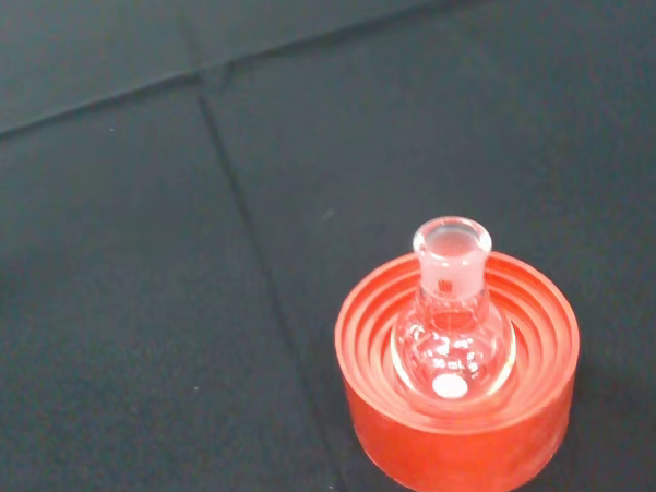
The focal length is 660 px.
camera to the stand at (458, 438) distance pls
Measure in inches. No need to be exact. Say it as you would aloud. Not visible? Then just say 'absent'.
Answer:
Nine inches.
